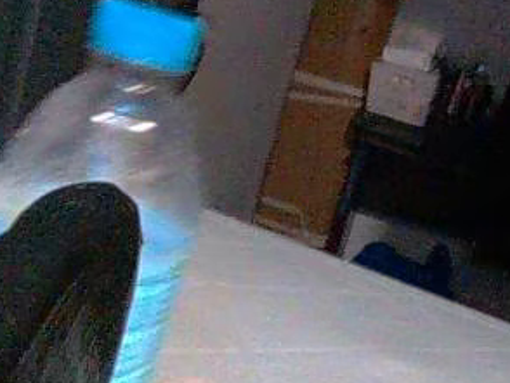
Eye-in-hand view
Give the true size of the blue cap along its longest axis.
3.5 cm
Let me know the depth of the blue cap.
22.0 cm
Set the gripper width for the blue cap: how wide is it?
1.8 cm
